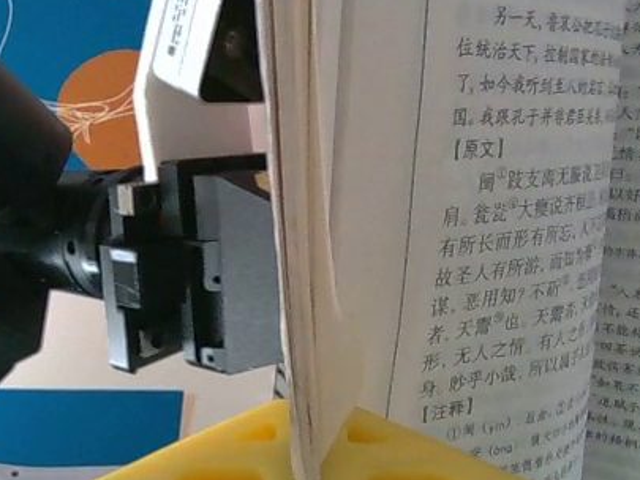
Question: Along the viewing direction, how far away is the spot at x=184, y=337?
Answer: 20.2 centimetres

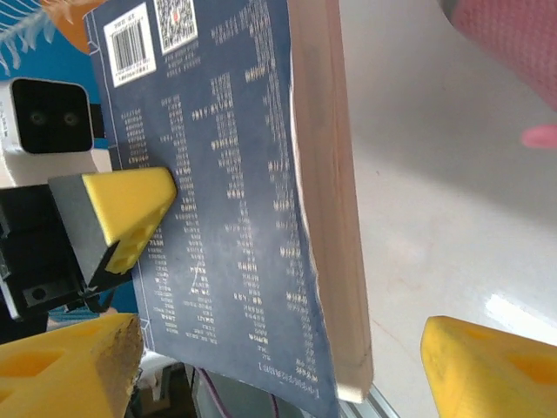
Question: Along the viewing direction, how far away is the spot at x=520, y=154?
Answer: 20.1 centimetres

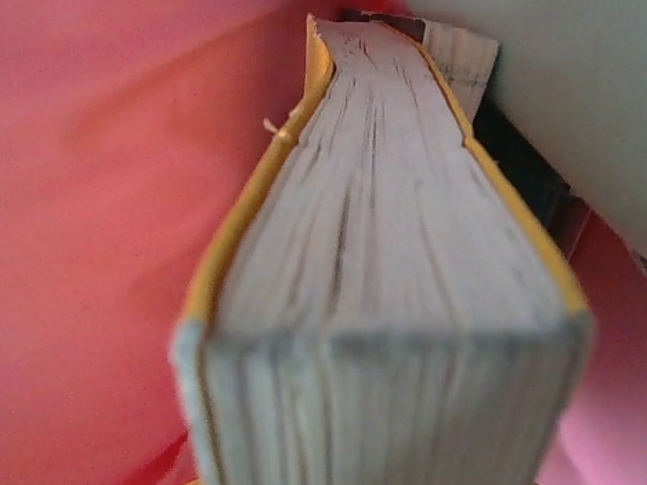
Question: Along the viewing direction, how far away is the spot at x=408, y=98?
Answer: 8.5 centimetres

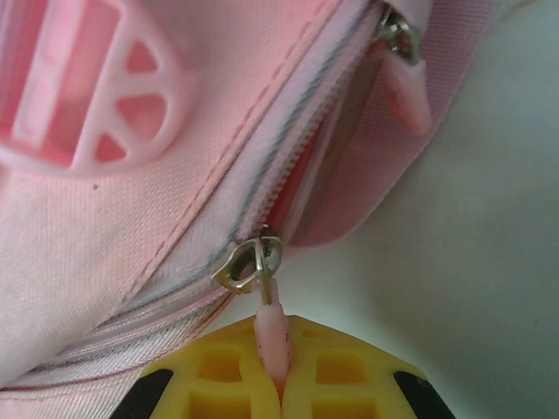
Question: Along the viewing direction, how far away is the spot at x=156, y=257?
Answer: 7.1 centimetres

